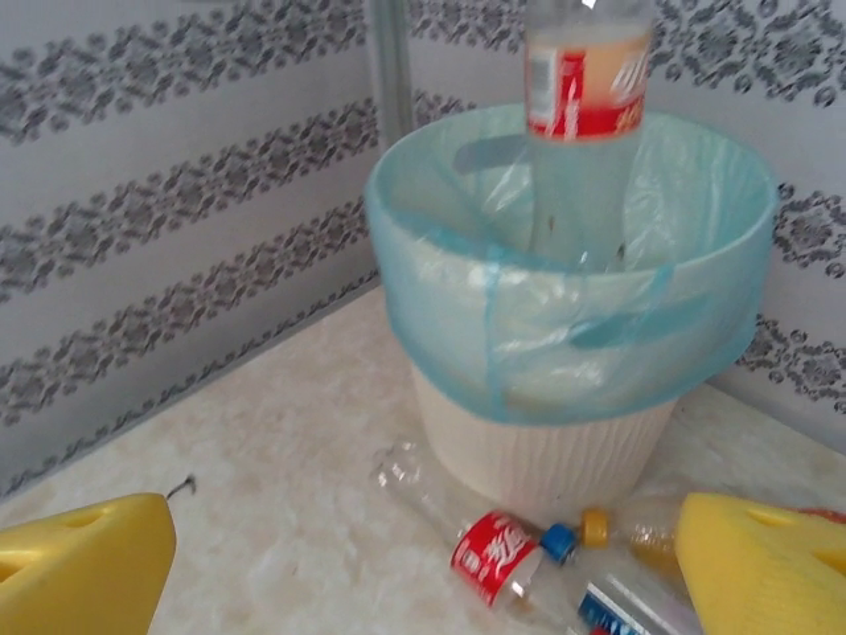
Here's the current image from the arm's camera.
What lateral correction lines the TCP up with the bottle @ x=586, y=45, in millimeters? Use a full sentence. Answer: The arm's lateral step to align the jaws with the bottle @ x=586, y=45 is 77mm to the right.
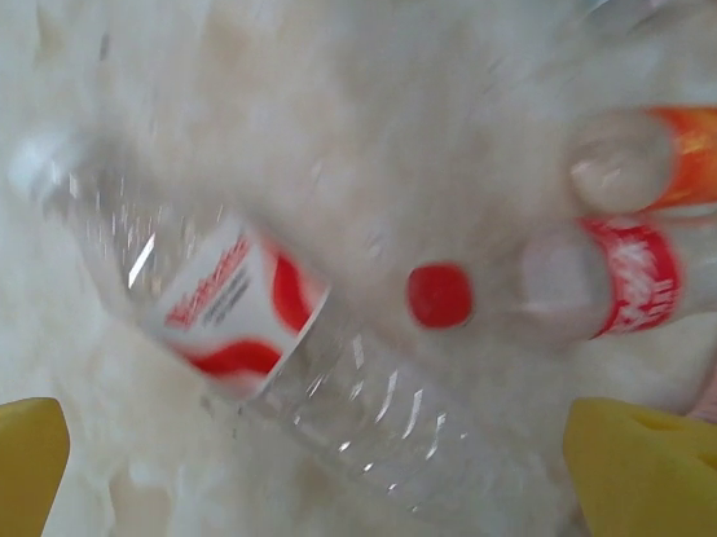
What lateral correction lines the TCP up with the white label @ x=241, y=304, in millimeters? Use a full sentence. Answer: The arm's lateral step to align the jaws with the white label @ x=241, y=304 is 26mm to the left.
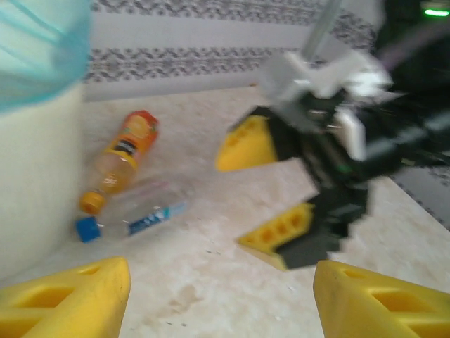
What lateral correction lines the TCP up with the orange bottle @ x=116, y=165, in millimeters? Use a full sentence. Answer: The arm's lateral step to align the jaws with the orange bottle @ x=116, y=165 is 154mm to the left.
